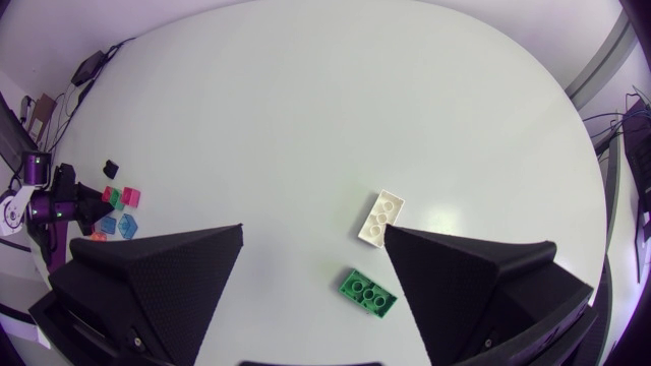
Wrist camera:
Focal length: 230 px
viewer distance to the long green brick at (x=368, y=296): 9.2 inches
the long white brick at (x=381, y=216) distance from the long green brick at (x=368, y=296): 3.8 inches
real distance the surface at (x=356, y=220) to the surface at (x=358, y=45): 12.4 inches
